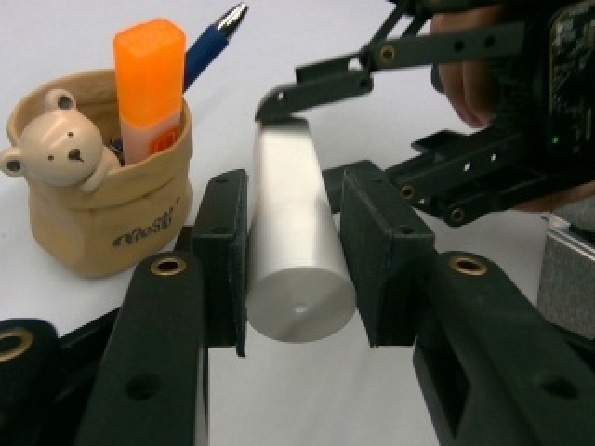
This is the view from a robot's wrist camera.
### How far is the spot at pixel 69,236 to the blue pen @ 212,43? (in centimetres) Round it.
approx 11 centimetres

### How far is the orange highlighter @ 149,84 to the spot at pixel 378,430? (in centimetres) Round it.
approx 19 centimetres

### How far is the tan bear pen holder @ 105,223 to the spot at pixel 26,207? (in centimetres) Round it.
approx 9 centimetres

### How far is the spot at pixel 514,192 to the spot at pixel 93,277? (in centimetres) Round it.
approx 20 centimetres

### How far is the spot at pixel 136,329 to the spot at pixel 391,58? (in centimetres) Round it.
approx 12 centimetres

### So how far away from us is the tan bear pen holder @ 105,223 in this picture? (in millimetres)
Its depth is about 176 millimetres.

